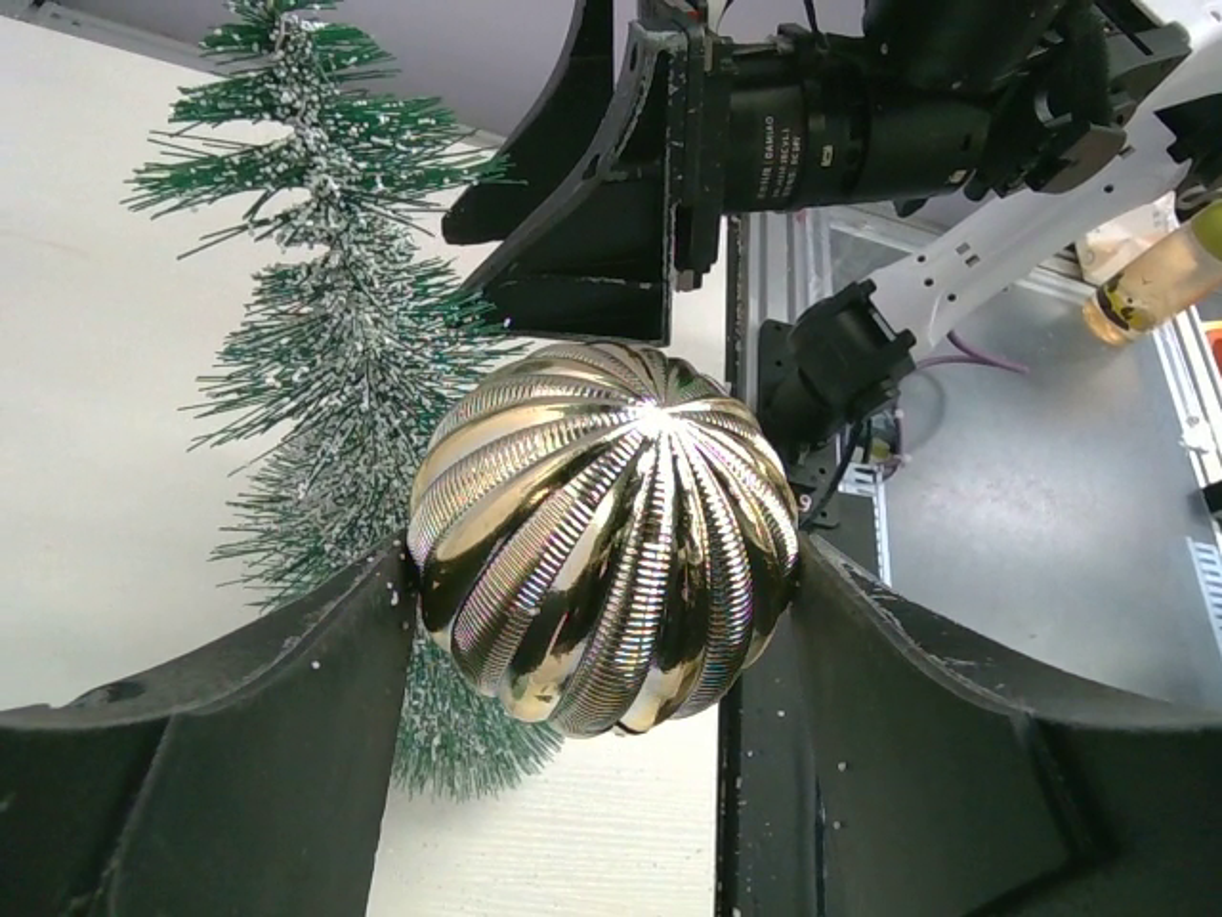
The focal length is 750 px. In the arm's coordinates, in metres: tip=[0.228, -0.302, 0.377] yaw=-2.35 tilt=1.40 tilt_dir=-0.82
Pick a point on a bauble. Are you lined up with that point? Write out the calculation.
Bauble: pixel (608, 535)
Spot straight below the gripper: (608, 552)
Error right in the picture ≈ -0.006 m
Error up in the picture ≈ -0.007 m (as if seen from straight overhead; perspective puts the point's pixel above the landing spot)
Picture right, in the arm's axes = (cos(yaw), sin(yaw)) = (cos(-2.35), sin(-2.35)) = (-0.703, -0.711)
Picture up, in the arm's axes = (-sin(yaw), cos(yaw)) = (0.711, -0.703)
Move = error right × picture right + error up × picture up = -0.006 × (-0.703, -0.711) + (-0.007) × (0.711, -0.703) = (-0.001, 0.009) m
Goal = tip + move = (0.228, -0.302) + (-0.001, 0.009) = (0.227, -0.293) m
Distance to move = √((-0.001)² + 0.009²) = 0.009 m
Lined up (within 0.02 m)? 0.009 < 0.02, so yes
